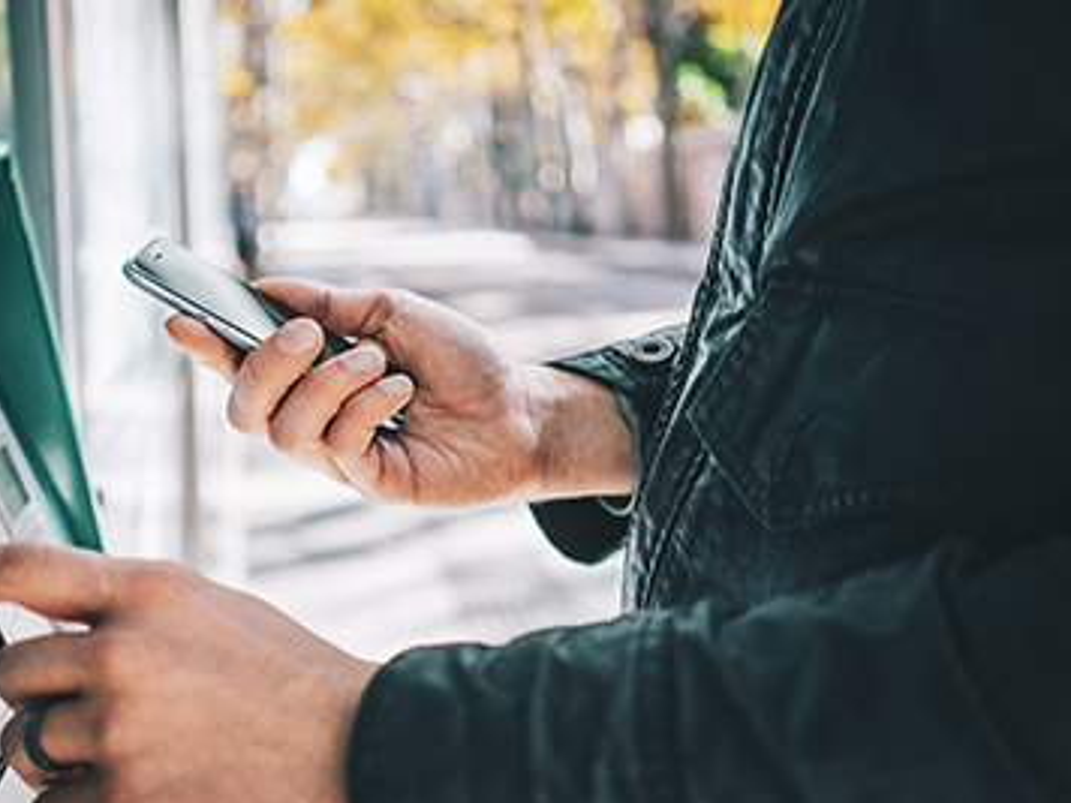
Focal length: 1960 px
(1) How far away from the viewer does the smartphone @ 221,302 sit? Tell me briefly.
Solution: In this image, the depth of the smartphone @ 221,302 is roughly 79.5 cm.
